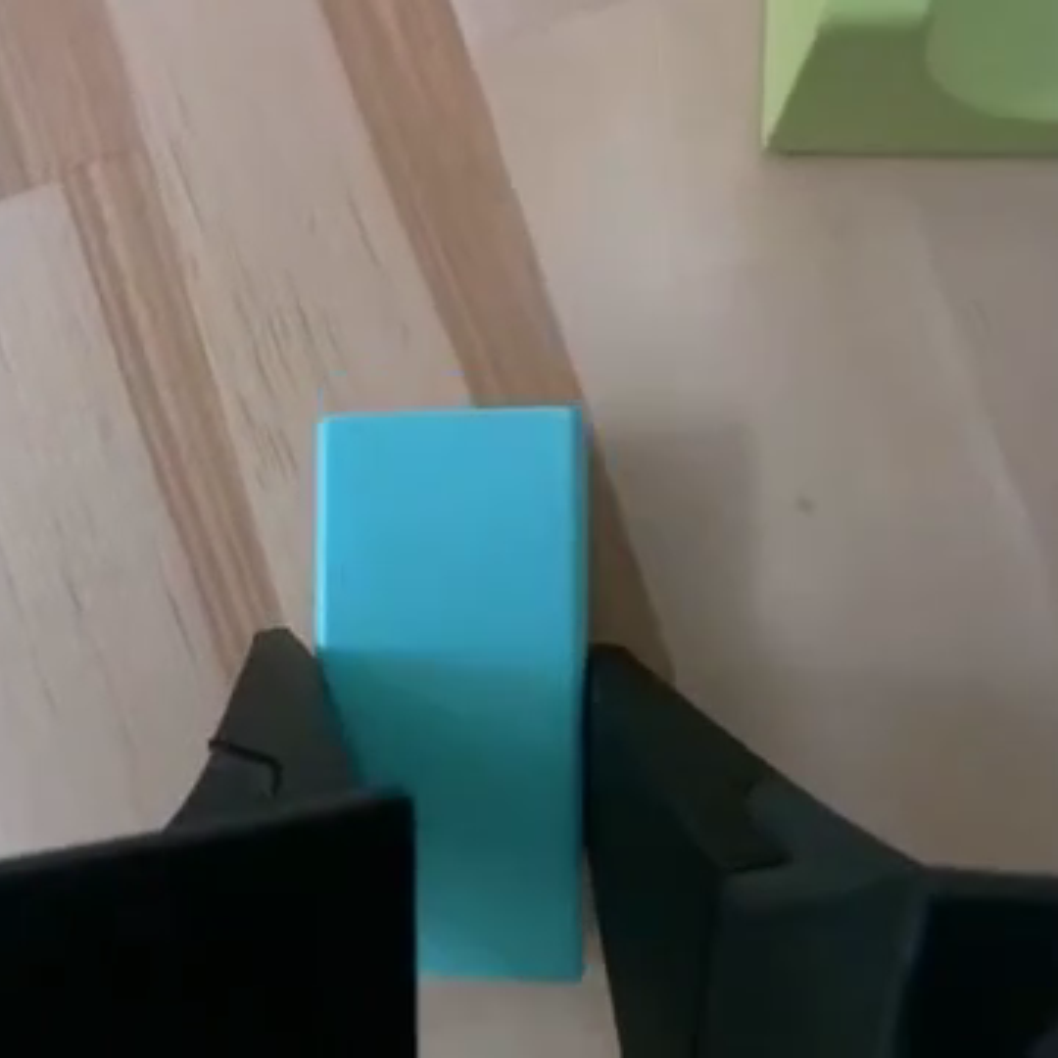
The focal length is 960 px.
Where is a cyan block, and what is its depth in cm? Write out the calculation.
Position in the image: (451, 486)
Endpoints: (449, 412), (449, 974)
Apparent size = 974 − 412 = 562 px
Actual size ≈ 5.6 cm
Depth = focal length × actual size / apparent size = 960 × 5.6 / 562 = 9.6 cm
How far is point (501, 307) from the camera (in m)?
0.116
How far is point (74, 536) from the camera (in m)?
0.121
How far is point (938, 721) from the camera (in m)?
0.107
